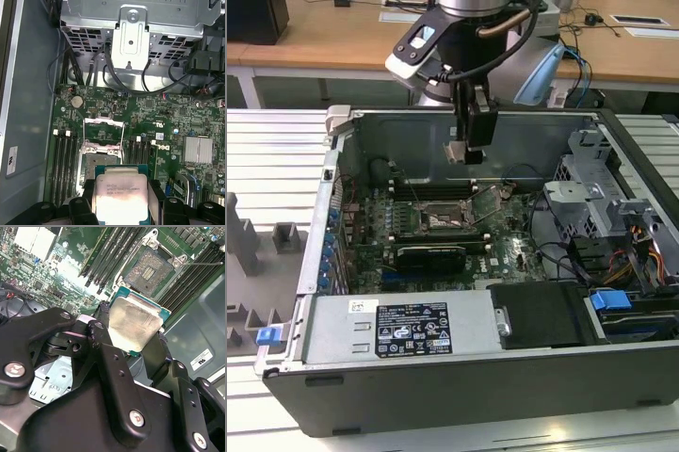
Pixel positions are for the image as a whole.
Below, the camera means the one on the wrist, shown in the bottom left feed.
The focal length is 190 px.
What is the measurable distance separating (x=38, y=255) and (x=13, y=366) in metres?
0.250

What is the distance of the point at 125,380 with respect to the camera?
76mm

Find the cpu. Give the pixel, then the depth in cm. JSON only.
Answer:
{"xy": [134, 323], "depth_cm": 14.8}

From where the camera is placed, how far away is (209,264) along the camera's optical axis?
262mm

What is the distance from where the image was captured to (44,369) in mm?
305

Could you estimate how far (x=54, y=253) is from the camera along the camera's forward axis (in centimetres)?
26.9

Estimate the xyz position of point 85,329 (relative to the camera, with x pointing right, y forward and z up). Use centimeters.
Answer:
(-1.7, 11.6, 0.6)

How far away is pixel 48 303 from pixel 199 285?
0.807 ft

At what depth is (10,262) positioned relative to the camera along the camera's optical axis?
277 mm

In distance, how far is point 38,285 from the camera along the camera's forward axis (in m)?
0.297

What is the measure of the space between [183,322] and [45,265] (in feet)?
0.767

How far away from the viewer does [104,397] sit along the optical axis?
7.2cm

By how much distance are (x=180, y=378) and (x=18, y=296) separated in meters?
0.304

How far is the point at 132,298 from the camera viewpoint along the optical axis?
146 millimetres

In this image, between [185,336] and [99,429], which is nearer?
[99,429]

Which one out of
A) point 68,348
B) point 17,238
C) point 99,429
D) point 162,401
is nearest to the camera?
point 99,429

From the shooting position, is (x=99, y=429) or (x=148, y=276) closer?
(x=99, y=429)

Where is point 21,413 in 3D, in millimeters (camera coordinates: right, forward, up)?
(-30, 61, -24)
